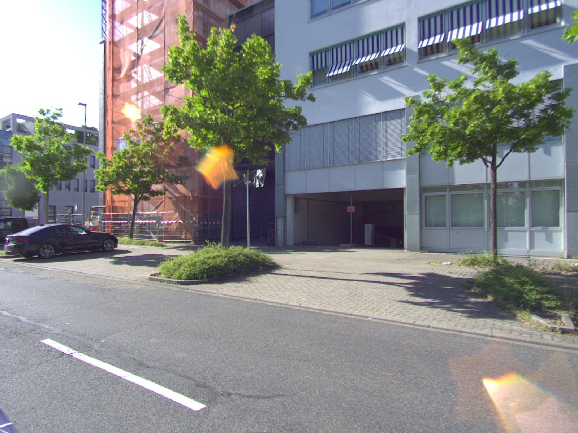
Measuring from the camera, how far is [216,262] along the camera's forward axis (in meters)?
9.30

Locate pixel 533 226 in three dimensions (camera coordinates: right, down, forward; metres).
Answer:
(9.07, 0.36, 14.23)

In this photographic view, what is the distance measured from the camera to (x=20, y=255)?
13437 millimetres

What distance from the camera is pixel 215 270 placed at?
9.17 m

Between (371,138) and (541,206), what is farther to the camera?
(371,138)

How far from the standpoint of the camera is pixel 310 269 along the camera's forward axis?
11121mm

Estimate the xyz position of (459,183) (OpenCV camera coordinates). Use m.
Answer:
(6.93, -1.32, 15.34)

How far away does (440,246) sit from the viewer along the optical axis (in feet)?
52.1

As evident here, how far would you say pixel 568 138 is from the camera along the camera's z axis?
13.4 metres

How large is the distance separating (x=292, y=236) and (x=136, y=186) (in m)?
9.70

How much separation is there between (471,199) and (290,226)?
877 centimetres

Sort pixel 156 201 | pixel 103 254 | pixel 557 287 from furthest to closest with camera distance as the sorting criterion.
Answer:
pixel 156 201 → pixel 103 254 → pixel 557 287

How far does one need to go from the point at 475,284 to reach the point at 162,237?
70.5 ft

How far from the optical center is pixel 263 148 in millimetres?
11134

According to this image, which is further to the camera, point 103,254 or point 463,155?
point 103,254

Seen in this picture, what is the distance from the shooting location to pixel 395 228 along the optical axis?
2949cm

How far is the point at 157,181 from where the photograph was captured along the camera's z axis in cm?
2163

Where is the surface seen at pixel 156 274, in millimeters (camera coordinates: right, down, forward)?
(-3980, 1679, 10504)

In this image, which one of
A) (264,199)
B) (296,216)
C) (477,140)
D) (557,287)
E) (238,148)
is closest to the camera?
(557,287)

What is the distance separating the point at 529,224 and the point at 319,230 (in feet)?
38.4

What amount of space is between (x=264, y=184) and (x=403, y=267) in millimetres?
4966

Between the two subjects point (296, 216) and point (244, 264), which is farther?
point (296, 216)

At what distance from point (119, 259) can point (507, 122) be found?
14592 millimetres
